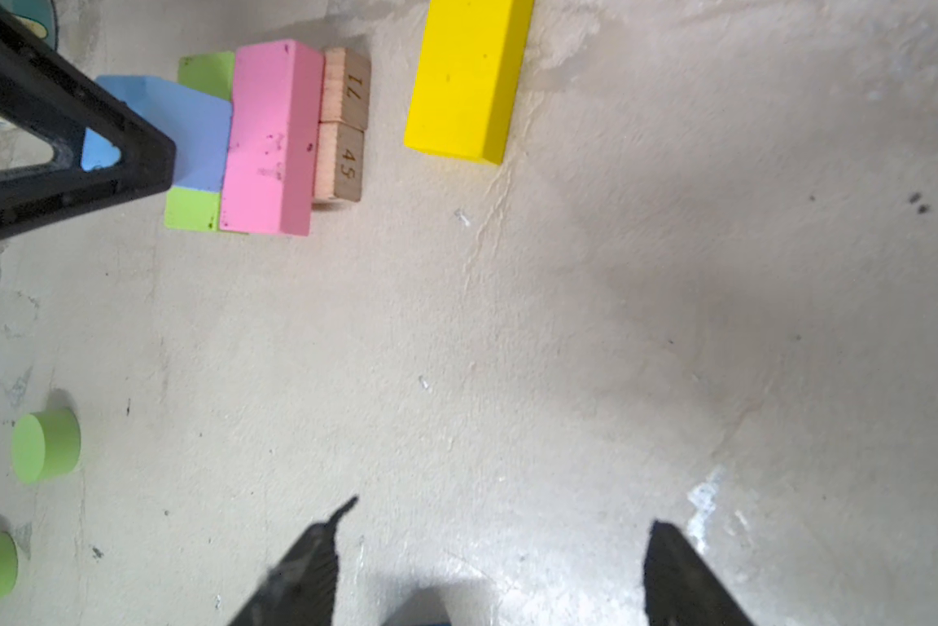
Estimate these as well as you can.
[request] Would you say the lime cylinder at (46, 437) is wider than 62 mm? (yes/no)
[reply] no
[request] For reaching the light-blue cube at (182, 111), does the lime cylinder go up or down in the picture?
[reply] up
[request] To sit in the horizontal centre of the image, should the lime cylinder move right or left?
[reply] right
